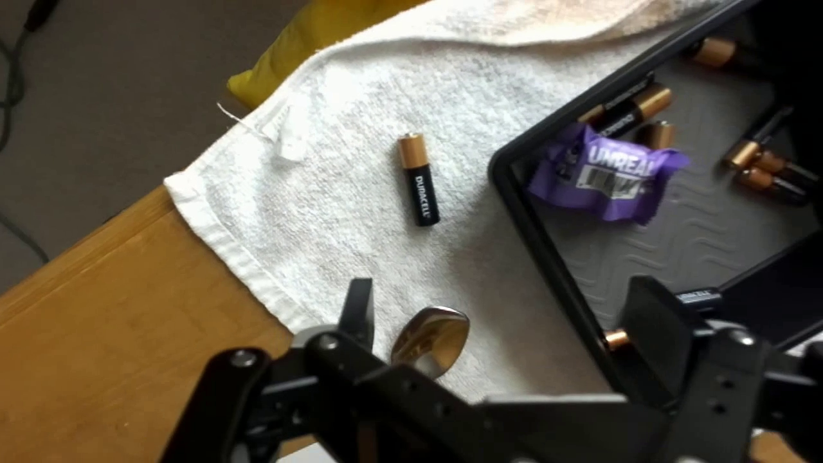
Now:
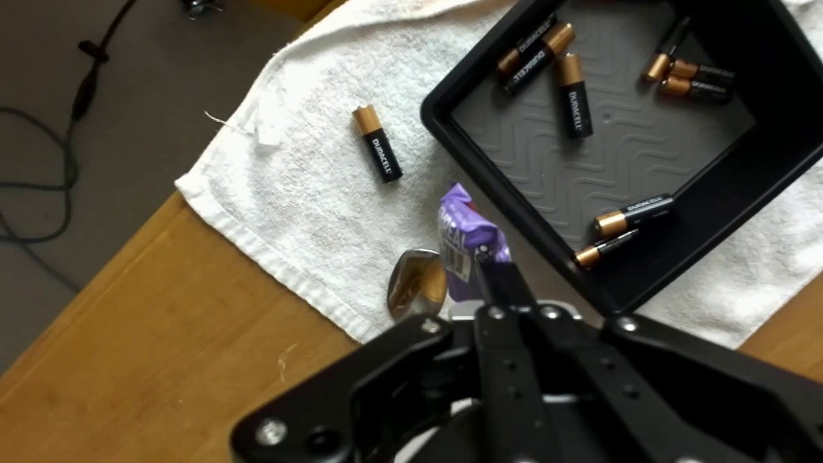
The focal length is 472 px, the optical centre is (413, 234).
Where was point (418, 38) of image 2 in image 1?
[492, 67]
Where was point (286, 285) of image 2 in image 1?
[277, 317]
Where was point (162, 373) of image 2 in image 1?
[110, 392]
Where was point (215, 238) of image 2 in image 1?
[201, 252]
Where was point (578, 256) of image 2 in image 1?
[608, 336]
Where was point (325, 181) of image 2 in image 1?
[347, 208]
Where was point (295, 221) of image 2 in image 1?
[302, 248]
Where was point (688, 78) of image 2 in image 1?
[771, 173]
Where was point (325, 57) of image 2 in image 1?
[377, 66]
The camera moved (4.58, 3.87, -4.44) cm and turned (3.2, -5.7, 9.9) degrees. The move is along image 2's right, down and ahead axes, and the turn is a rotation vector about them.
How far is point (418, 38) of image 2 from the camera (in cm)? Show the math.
Match in image 1: (492, 67)
Lens distortion: small
Without the rotation = (492, 67) rotated by (-3.2, 5.7, -9.9) degrees = (511, 78)
Shift in x = 511 - 418 = 93 px
Pixels from centre = 511 - 413 = 98 px
Depth = (focal length * move right - pixels from centre * move ahead) / shift = (472 * 4.58 - 98 * (-4.44)) / 93 = (2161.76 - (-435.12)) / 93 = 2596.88 / 93 = 27.9 cm
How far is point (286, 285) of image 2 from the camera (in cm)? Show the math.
Match in image 1: (277, 317)
Lens distortion: small
Without the rotation = (277, 317) rotated by (-3.2, 5.7, -9.9) degrees = (343, 360)
Shift in y = 360 - 285 = 75 px
Pixels from centre = 360 - 234 = 126 px
Depth = (focal length * move down - pixels from centre * move ahead) / shift = (472 * 3.87 - 126 * (-4.44)) / 75 = (1826.64 - (-559.44)) / 75 = 2386.08 / 75 = 31.8 cm
